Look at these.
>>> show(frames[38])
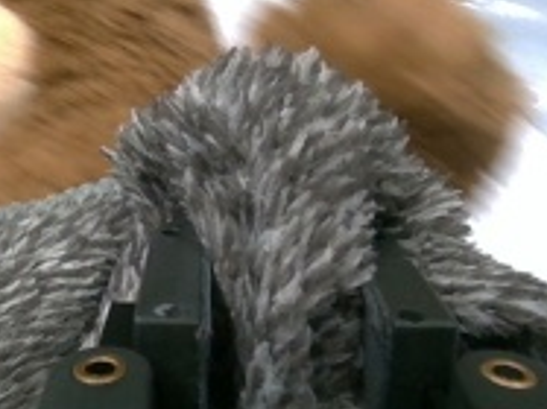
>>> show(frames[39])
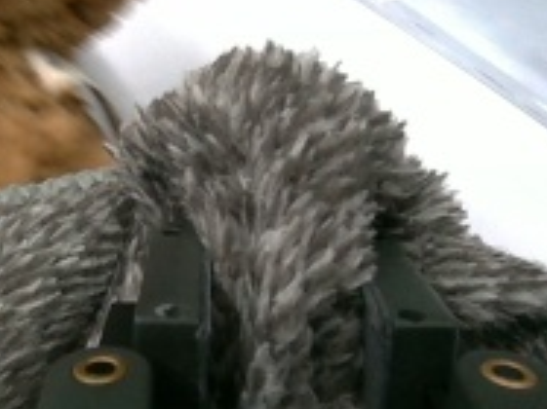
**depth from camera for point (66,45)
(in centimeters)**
17.6 centimetres.

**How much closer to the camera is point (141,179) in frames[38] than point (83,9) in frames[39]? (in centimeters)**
7.3 centimetres.

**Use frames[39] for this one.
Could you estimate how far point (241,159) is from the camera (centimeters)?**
9.6 centimetres.

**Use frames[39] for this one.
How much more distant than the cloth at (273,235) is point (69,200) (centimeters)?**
2.5 centimetres.

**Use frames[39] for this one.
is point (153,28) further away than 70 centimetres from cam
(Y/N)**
N.

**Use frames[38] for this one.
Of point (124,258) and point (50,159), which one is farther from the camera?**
Point (50,159).

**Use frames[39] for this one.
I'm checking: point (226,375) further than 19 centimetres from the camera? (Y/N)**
N.

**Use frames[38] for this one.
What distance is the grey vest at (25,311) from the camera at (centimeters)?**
9.2 centimetres.

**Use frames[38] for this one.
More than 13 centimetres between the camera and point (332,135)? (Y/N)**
N.

